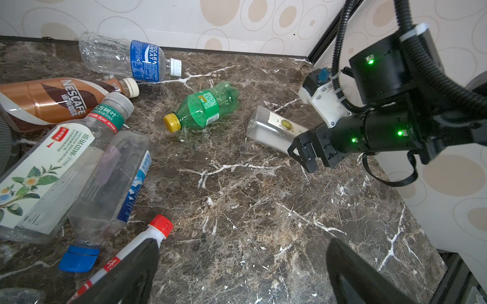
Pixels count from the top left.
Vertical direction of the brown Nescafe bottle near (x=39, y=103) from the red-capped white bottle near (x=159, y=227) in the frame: up
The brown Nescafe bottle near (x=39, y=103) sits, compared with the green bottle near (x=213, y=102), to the left in the photo.
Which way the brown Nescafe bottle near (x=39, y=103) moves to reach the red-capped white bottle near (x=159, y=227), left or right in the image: right.
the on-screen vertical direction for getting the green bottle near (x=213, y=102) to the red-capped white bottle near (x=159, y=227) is down
